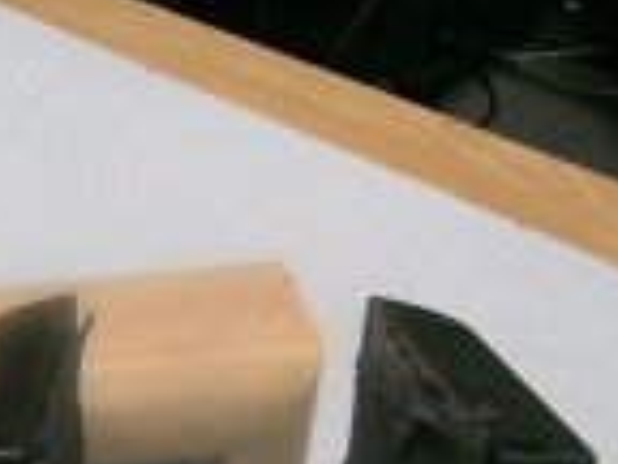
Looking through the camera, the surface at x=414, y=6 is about 1606 millimetres away.
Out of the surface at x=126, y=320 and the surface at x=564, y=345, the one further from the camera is the surface at x=564, y=345.
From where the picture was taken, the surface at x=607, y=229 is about 440 millimetres away.
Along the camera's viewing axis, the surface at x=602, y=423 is 308 millimetres out.
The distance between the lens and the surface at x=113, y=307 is 133 millimetres.
